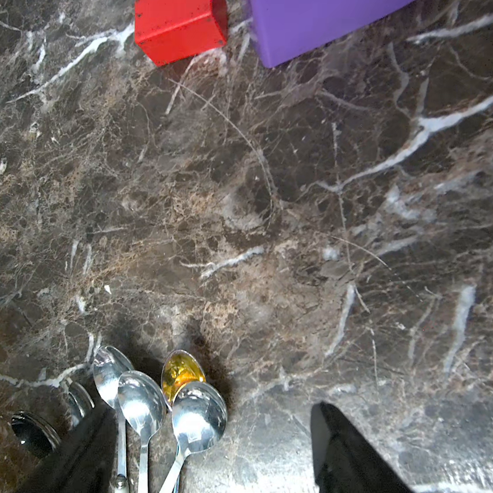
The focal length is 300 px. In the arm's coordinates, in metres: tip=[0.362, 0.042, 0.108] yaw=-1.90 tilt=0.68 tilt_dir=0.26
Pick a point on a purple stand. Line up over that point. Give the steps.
Purple stand: pixel (317, 11)
Spot straight below the gripper: (276, 347)
Gap right in the picture ≈ 0.030 m
Gap up in the picture ≈ 0.174 m
Picture right, in the arm's axes = (cos(yaw), sin(yaw)) = (cos(-1.90), sin(-1.90)) = (-0.323, -0.946)
Picture up, in the arm's axes = (-sin(yaw), cos(yaw)) = (0.946, -0.323)
Move = gap right * picture right + gap up * picture up = 0.030 * (-0.323, -0.946) + 0.174 * (0.946, -0.323) = (0.155, -0.085) m
New position = tip + move = (0.362, 0.042) + (0.155, -0.085) = (0.517, -0.043) m
Distance to move = sqrt(0.155^2 + (-0.085)^2) = 0.177 m
Lined up before the move (within 0.02 m)? 0.177 >= 0.02, so no
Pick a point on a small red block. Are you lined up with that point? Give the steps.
Small red block: pixel (180, 18)
Spot straight below the gripper: (276, 347)
Gap right in the picture ≈ -0.052 m
Gap up in the picture ≈ 0.195 m
Picture right, in the arm's axes = (cos(yaw), sin(yaw)) = (cos(-1.90), sin(-1.90)) = (-0.323, -0.946)
Picture up, in the arm's axes = (-sin(yaw), cos(yaw)) = (0.946, -0.323)
Move = gap right * picture right + gap up * picture up = -0.052 * (-0.323, -0.946) + 0.195 * (0.946, -0.323) = (0.201, -0.014) m
New position = tip + move = (0.362, 0.042) + (0.201, -0.014) = (0.563, 0.028) m
Distance to move = sqrt(0.201^2 + (-0.014)^2) = 0.201 m
Lined up (within 0.02 m)? 0.201 >= 0.02, so no
